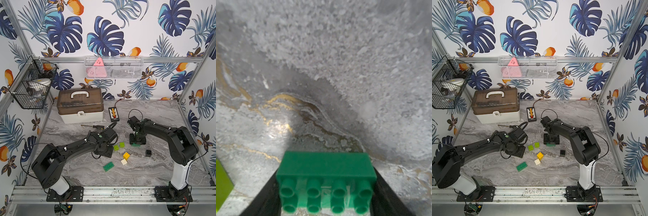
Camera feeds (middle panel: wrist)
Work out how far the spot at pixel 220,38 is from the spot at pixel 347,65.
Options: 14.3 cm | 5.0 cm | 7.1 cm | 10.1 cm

7.1 cm

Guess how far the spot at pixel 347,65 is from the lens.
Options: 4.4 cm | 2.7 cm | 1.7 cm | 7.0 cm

7.0 cm

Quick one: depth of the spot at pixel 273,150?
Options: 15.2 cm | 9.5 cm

9.5 cm

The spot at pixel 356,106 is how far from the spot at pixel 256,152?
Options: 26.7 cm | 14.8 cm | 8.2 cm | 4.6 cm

8.2 cm

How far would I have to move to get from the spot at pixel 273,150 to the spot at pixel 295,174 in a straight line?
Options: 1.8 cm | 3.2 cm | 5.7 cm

3.2 cm

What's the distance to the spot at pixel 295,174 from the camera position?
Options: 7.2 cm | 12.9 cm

7.2 cm

